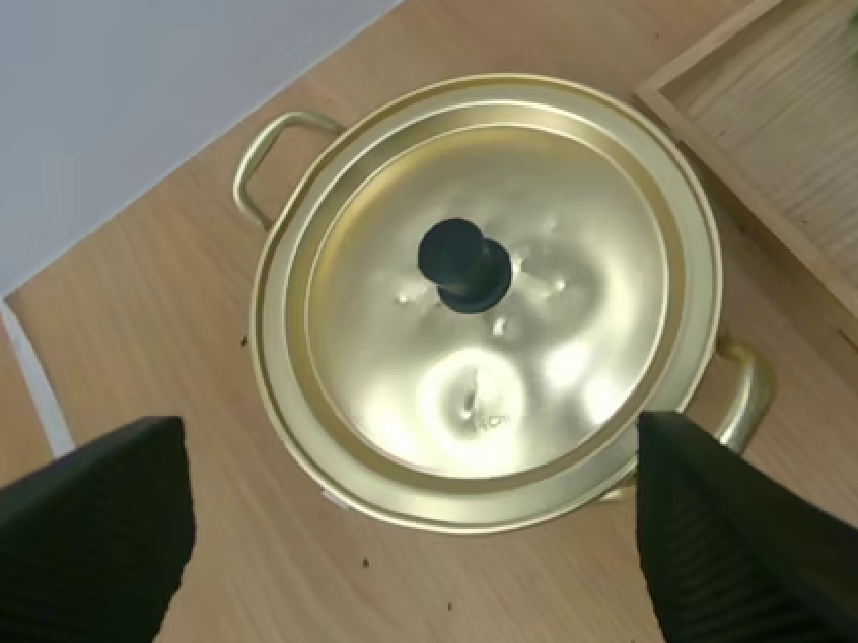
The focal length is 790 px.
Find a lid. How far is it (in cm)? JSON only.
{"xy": [524, 353], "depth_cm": 26.3}
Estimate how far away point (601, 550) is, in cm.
30.2
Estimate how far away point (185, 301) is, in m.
0.398
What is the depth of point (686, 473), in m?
0.093
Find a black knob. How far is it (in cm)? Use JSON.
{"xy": [463, 264], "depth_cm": 25.1}
